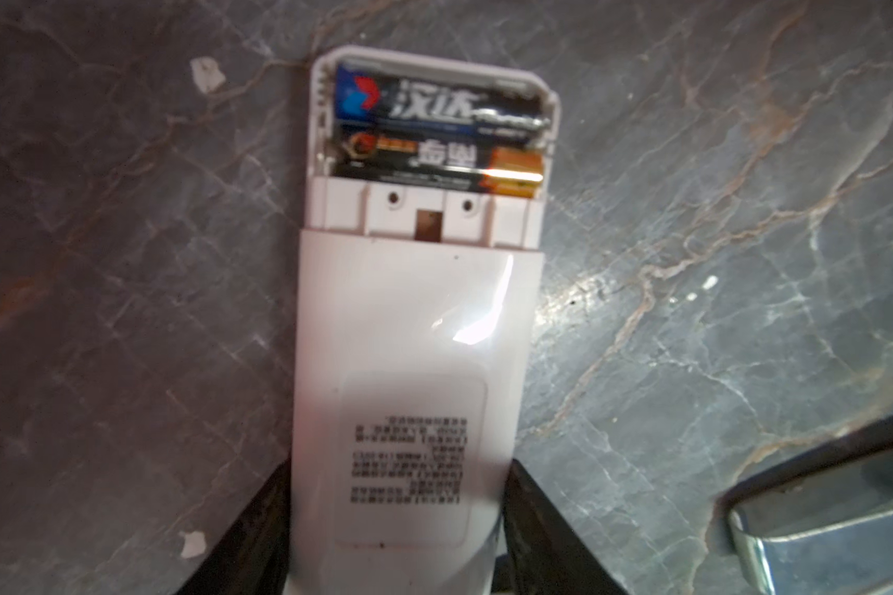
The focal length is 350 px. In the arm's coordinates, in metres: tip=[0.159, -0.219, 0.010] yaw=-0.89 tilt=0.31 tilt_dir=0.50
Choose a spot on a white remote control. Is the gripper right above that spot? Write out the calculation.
White remote control: at (415, 349)
Spot straight below the gripper: (394, 483)
Gap right in the picture ≈ 0.004 m
Gap up in the picture ≈ 0.040 m
Picture right, in the arm's axes = (cos(yaw), sin(yaw)) = (cos(-0.89), sin(-0.89)) = (0.629, -0.777)
Picture up, in the arm's axes = (-sin(yaw), cos(yaw)) = (0.777, 0.629)
Move = gap right × picture right + gap up × picture up = 0.004 × (0.629, -0.777) + 0.040 × (0.777, 0.629) = (0.034, 0.022) m
New position = tip + move = (0.159, -0.219) + (0.034, 0.022) = (0.193, -0.197) m
Length of the move = √(0.034² + 0.022²) = 0.040 m
Lined up (within 0.02 m)? 0.040 ≥ 0.02, so no
